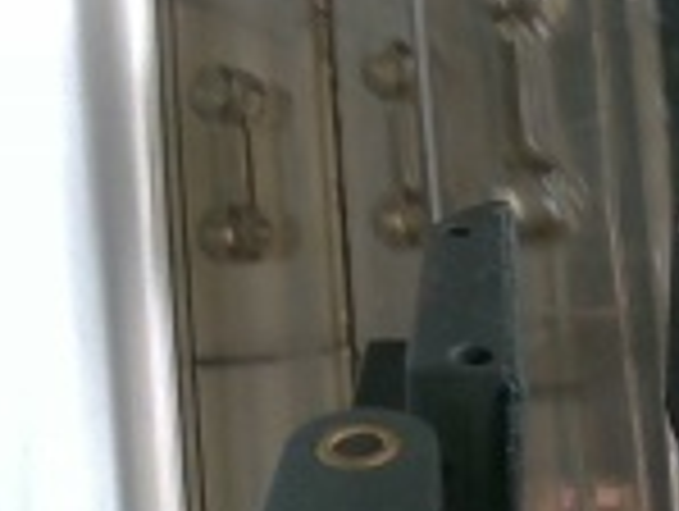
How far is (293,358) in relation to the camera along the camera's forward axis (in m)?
0.185

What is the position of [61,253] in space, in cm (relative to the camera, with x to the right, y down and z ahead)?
(-4.5, -0.1, 17.3)

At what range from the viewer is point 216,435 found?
19.3 centimetres

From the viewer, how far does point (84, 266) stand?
0.178m

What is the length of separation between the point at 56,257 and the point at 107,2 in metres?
0.049

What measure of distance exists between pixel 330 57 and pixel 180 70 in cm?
3.2

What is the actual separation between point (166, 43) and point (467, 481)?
5.49 inches

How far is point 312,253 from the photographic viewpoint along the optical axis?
0.182 metres

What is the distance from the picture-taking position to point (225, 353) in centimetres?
19.2

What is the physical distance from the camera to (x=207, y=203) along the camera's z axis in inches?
7.41

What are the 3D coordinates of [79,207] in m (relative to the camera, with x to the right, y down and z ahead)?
(-0.043, -0.008, 0.178)

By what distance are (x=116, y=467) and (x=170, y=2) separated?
0.087m

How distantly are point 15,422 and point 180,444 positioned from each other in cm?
4.0

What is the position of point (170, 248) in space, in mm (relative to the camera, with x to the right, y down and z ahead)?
(-31, -1, 195)

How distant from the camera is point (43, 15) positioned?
17.4 centimetres

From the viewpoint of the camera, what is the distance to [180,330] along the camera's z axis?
19.5 cm

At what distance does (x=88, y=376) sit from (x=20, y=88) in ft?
0.159

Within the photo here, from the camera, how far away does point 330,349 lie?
182 mm
